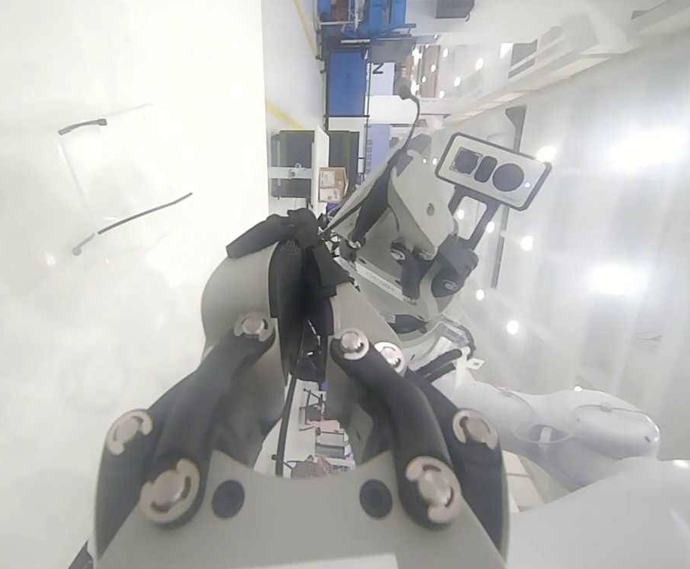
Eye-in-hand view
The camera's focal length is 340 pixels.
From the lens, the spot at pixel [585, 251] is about 497.5cm away.
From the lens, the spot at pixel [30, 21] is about 16.6cm away.
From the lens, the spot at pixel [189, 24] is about 34.0cm away.
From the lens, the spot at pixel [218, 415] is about 7.6cm away.
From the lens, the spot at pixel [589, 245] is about 494.3cm away.
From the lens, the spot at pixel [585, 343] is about 496.0cm away.
